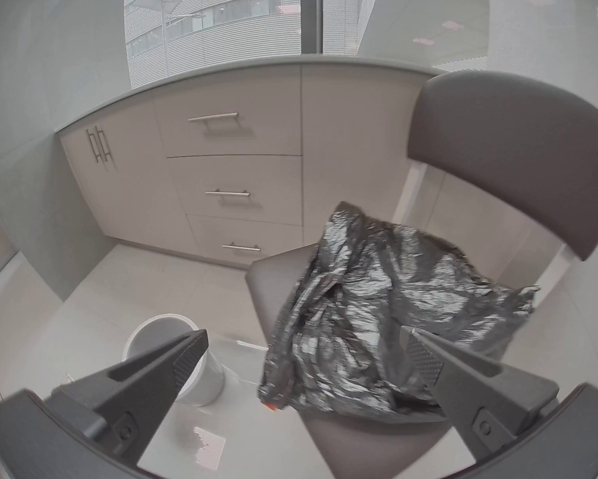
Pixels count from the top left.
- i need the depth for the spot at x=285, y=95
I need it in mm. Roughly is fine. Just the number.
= 401
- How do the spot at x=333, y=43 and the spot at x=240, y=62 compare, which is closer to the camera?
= spot at x=240, y=62
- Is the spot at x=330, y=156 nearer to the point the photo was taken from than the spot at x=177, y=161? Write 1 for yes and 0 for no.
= 1
